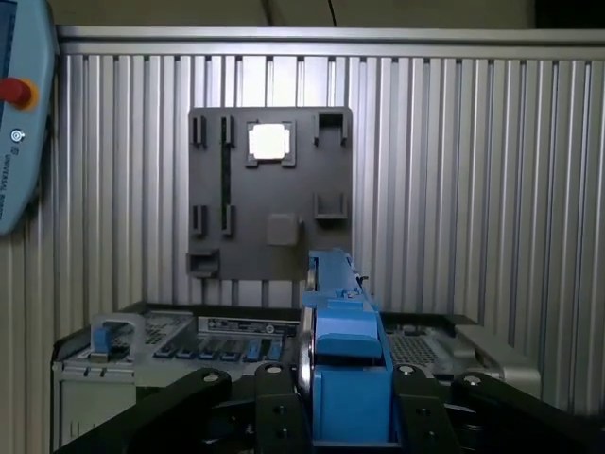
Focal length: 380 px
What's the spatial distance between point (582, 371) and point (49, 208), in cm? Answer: 71.3 cm
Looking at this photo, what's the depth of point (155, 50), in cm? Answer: I'd estimate 47.4 cm.
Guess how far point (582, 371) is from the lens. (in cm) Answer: About 46.8 cm.
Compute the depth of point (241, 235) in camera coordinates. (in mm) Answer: Depth: 470 mm.
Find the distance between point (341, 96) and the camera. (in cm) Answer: Estimated at 46.9 cm.
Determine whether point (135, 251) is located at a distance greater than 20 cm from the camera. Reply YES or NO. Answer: YES
